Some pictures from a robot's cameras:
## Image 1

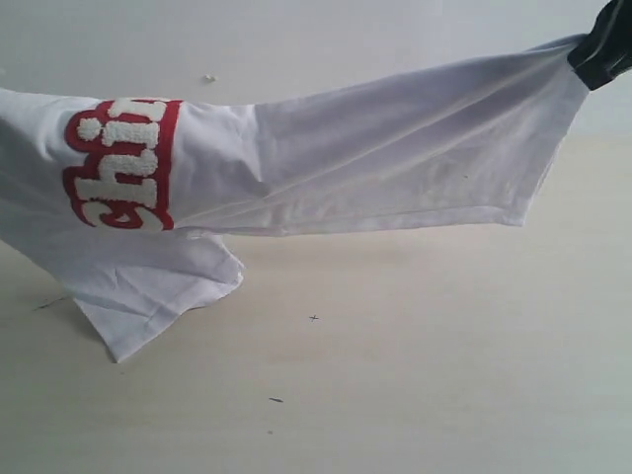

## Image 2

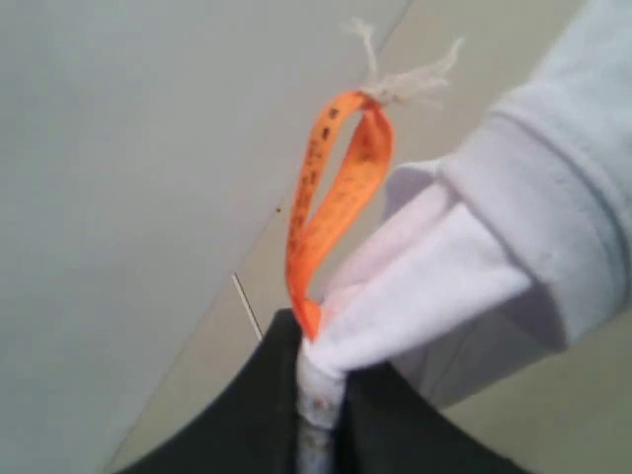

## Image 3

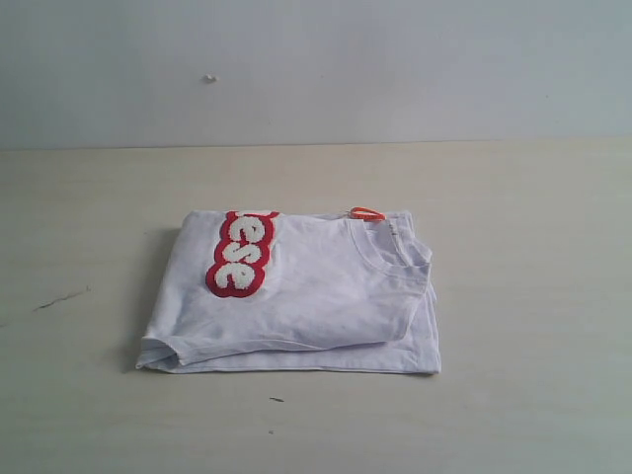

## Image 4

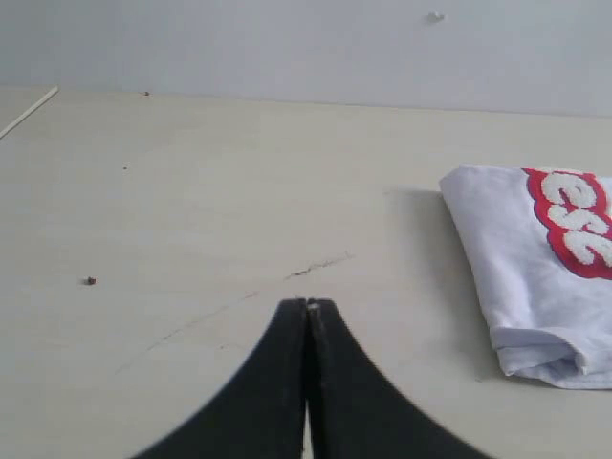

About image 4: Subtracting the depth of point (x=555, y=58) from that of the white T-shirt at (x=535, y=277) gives -276 mm.
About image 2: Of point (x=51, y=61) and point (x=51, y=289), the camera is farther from point (x=51, y=289).
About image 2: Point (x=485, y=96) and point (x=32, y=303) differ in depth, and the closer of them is point (x=485, y=96).
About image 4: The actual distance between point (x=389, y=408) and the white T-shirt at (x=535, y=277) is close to 330 mm.
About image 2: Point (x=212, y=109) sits 478 mm from the camera.
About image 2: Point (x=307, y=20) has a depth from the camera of 464 mm.
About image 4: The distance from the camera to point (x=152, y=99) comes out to 661 mm.
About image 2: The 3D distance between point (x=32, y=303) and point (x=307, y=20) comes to 412 mm.
